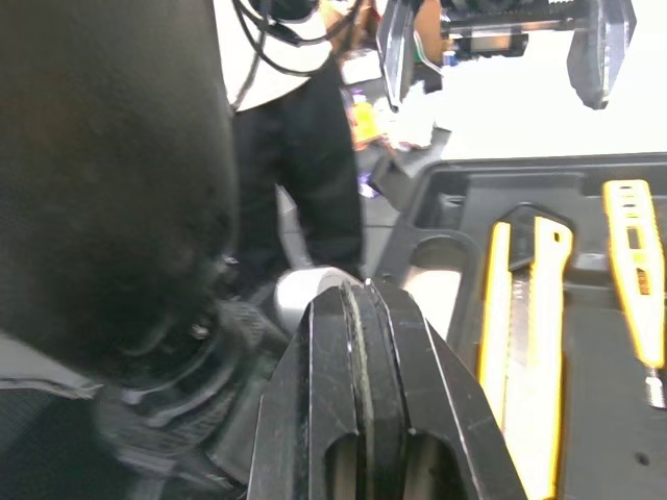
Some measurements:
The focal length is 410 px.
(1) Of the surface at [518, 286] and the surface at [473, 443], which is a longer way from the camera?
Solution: the surface at [518, 286]
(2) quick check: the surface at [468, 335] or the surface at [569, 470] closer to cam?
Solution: the surface at [569, 470]
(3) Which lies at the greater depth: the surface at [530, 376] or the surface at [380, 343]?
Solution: the surface at [530, 376]
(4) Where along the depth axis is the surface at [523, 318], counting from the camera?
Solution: approx. 18.4 cm
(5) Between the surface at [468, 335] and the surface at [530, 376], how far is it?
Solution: approx. 3.1 cm
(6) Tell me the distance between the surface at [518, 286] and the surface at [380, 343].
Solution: approx. 15.5 cm
